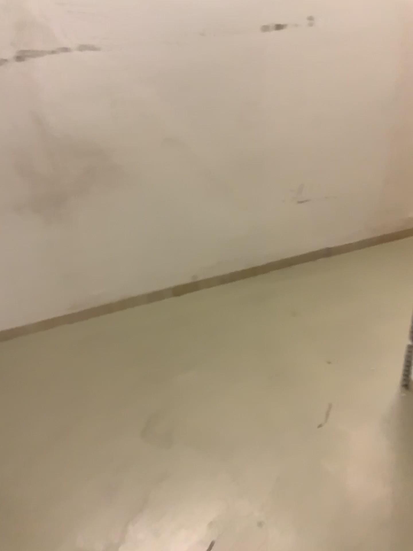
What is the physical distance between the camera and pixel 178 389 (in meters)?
2.05

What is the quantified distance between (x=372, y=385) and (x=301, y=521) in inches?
27.3

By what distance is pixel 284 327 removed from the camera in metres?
2.37

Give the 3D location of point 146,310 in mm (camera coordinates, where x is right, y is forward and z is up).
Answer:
(-334, 2623, -228)

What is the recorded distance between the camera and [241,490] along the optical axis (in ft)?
5.22

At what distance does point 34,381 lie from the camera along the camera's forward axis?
2.19 m

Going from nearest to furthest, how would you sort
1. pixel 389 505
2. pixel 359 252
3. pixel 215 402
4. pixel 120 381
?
pixel 389 505 → pixel 215 402 → pixel 120 381 → pixel 359 252

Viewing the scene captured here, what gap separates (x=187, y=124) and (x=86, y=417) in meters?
1.45

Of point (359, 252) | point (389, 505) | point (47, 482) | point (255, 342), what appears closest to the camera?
point (389, 505)

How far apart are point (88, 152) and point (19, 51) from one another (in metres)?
0.50

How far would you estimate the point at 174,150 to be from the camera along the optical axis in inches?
92.8

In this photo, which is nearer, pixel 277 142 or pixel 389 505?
pixel 389 505

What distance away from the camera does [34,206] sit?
2230 millimetres

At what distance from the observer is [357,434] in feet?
5.70

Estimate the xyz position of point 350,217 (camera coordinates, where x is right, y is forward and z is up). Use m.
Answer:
(0.92, 2.95, 0.33)

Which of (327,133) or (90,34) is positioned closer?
(90,34)

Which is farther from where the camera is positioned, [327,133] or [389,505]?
[327,133]

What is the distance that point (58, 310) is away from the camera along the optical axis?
2.51m

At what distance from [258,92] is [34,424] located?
6.19 ft

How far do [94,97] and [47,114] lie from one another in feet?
0.74

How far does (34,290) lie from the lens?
2.41 meters

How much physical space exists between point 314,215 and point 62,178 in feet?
4.88

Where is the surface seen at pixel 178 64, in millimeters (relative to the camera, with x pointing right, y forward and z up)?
(-127, 2184, 961)
